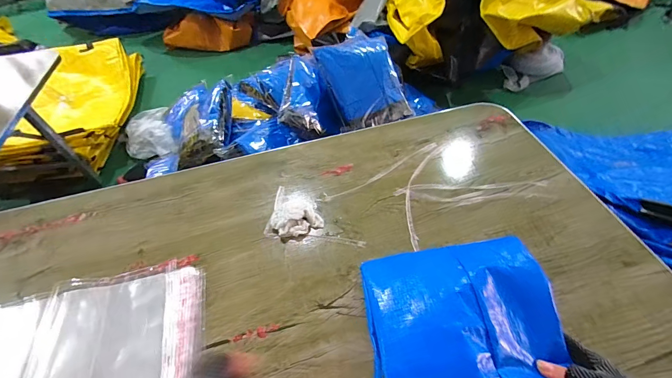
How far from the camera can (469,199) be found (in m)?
0.603

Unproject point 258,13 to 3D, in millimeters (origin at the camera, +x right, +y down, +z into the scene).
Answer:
(-458, -1042, 1945)

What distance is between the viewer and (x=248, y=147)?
1011 mm

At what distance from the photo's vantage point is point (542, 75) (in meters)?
1.610

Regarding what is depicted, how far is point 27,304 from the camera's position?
1.694ft

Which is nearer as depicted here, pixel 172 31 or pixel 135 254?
pixel 135 254

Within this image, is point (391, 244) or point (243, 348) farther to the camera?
point (391, 244)

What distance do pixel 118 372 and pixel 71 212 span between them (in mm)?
360

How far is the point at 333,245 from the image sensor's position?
56.1cm

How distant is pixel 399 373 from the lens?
0.354 metres

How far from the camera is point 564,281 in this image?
49.3 centimetres

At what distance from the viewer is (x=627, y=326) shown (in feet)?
1.509

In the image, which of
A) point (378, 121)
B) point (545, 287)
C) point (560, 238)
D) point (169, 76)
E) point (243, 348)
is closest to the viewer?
point (545, 287)

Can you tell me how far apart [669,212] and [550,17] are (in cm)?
103.1

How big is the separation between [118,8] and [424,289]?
7.992ft

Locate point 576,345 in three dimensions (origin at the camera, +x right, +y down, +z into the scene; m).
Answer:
(0.292, 0.190, 0.398)

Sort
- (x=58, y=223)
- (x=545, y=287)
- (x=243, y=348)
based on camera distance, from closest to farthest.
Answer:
(x=545, y=287) < (x=243, y=348) < (x=58, y=223)

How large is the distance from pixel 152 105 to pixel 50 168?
0.525 metres

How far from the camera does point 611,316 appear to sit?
0.466 meters

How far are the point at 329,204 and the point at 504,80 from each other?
56.62 inches

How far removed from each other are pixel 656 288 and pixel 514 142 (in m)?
0.338

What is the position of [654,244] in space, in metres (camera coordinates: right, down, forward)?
(0.602, 0.104, 0.618)
